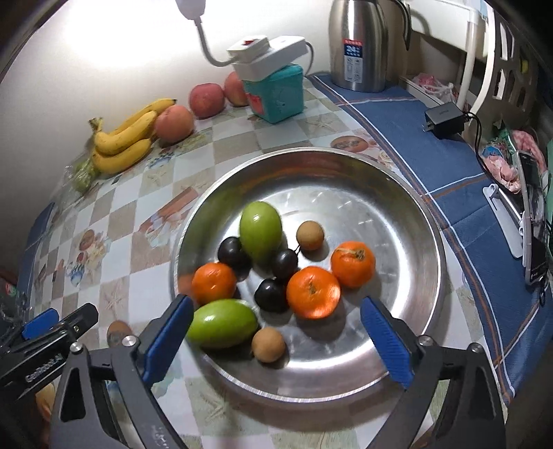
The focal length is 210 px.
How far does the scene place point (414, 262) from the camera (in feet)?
0.52

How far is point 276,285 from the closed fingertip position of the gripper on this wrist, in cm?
3.4

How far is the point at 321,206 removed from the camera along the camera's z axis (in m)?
0.21

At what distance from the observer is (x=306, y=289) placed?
14.3 cm

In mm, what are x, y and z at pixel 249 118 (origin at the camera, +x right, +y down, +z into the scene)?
(-45, -204, 322)

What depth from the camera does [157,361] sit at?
64 mm

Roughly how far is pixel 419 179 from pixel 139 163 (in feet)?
1.50

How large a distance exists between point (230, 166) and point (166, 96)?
303 mm

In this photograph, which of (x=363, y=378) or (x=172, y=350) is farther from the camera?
(x=363, y=378)

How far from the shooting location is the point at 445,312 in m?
0.14

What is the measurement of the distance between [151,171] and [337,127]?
0.30 metres

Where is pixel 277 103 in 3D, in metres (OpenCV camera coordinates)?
(0.003, -0.198, 0.269)

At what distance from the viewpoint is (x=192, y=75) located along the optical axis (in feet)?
1.09

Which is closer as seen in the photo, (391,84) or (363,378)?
(363,378)

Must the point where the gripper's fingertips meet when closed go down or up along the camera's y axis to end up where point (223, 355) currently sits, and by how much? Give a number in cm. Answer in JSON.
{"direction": "down", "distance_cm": 5.2}

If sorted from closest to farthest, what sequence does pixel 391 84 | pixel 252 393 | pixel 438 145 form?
1. pixel 252 393
2. pixel 438 145
3. pixel 391 84

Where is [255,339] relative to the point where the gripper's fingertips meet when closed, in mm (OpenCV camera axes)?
(-16, 39, 14)

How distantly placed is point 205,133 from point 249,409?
38.7cm

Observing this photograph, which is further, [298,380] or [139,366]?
[298,380]

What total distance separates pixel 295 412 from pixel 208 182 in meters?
0.27

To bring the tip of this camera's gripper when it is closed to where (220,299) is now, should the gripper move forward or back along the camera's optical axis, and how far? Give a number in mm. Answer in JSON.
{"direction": "forward", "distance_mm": 30}

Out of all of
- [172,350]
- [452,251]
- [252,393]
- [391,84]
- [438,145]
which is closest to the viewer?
[172,350]

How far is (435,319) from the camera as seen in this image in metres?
0.11

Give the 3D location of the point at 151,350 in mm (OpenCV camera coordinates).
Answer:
(-48, 43, 63)

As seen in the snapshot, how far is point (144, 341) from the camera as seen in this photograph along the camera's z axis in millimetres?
66

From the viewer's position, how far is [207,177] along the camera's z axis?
26.1 centimetres

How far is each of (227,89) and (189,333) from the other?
0.40 meters
